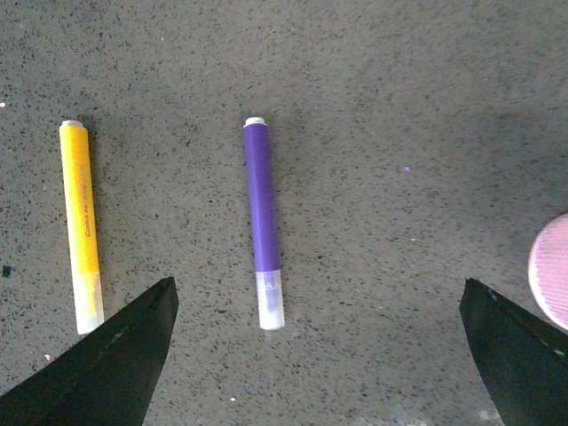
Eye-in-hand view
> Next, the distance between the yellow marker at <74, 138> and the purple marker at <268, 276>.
The distance is about 14.8 cm.
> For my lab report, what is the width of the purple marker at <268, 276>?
Maybe 1.5 cm.
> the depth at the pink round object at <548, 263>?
Somewhere near 22.0 cm.
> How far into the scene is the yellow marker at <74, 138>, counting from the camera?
21.8 cm.
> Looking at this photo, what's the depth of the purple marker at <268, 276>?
The purple marker at <268, 276> sits about 21.5 cm away.
